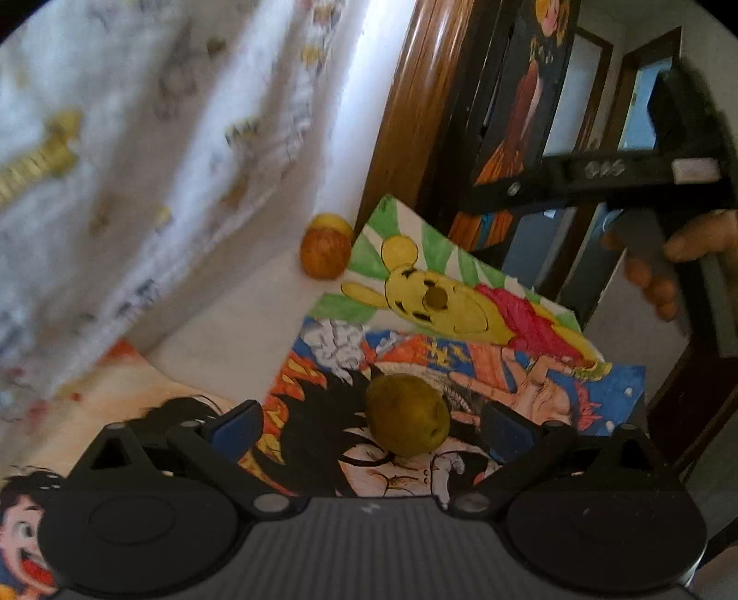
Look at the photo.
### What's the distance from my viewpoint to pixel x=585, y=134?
Looking through the camera, pixel x=585, y=134 is about 169.6cm away.

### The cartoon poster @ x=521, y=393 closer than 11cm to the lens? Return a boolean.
false

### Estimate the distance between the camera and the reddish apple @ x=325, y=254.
From the viewpoint of this photo, the reddish apple @ x=325, y=254 is 38.4cm away.

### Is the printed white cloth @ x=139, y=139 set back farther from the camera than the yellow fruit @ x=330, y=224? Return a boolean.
false

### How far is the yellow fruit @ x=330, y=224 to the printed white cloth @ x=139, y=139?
The printed white cloth @ x=139, y=139 lies at a distance from the yellow fruit @ x=330, y=224 of about 30.2cm.

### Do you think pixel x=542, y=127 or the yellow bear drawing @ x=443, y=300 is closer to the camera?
From the camera's viewpoint, the closer of pixel x=542, y=127 and the yellow bear drawing @ x=443, y=300 is the yellow bear drawing @ x=443, y=300.

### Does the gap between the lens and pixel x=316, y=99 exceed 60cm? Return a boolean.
false

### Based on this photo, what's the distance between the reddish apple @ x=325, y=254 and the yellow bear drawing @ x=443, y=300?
The reddish apple @ x=325, y=254 and the yellow bear drawing @ x=443, y=300 are 15.5cm apart.

